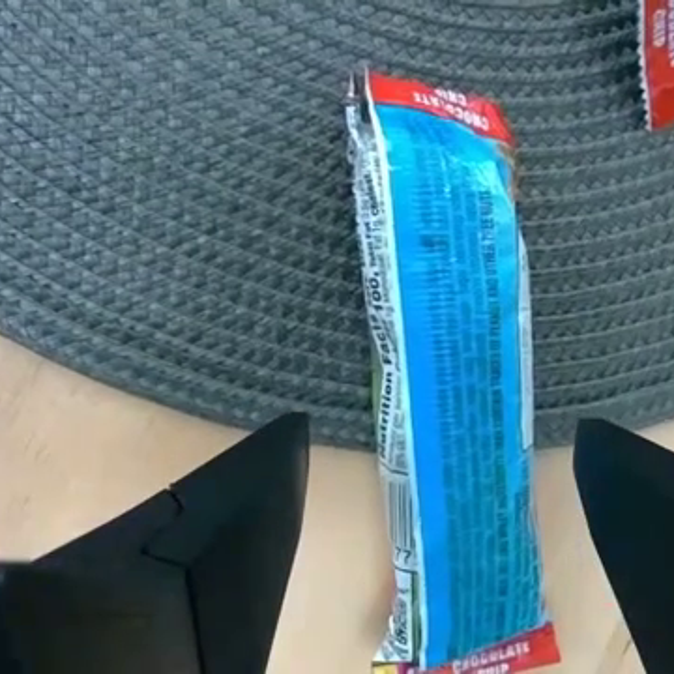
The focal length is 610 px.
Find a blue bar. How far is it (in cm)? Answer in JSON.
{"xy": [442, 356], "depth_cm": 11.7}
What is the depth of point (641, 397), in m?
0.149
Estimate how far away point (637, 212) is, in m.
0.145
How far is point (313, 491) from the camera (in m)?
0.136
